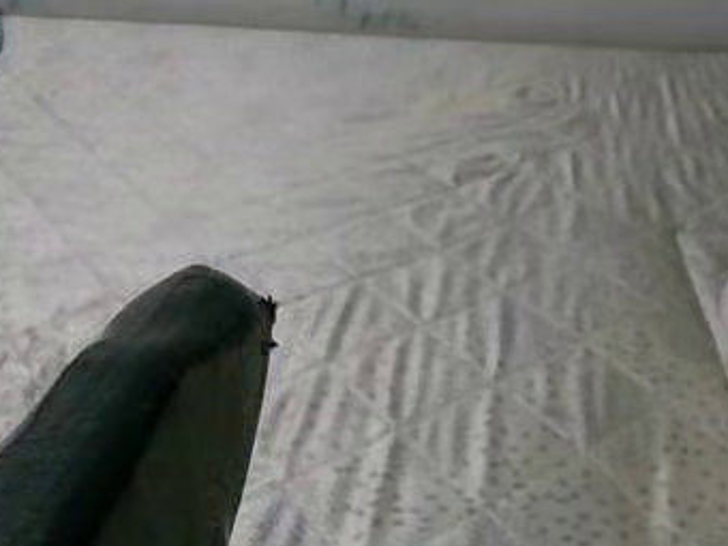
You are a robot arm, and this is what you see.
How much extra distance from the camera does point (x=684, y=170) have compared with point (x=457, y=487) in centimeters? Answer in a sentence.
Point (x=684, y=170) is more remote from the camera than point (x=457, y=487) by 35.5 cm.
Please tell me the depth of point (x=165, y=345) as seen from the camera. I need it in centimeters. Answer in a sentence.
From the viewpoint of this photo, point (x=165, y=345) is 7.9 cm away.
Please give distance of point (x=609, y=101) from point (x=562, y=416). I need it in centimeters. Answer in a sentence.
A straight line from point (x=609, y=101) to point (x=562, y=416) would be 59.4 cm long.
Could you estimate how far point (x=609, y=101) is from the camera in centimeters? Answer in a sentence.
The camera sees point (x=609, y=101) at a depth of 111.2 cm.
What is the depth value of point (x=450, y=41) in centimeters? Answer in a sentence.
The distance from the camera to point (x=450, y=41) is 131.3 cm.
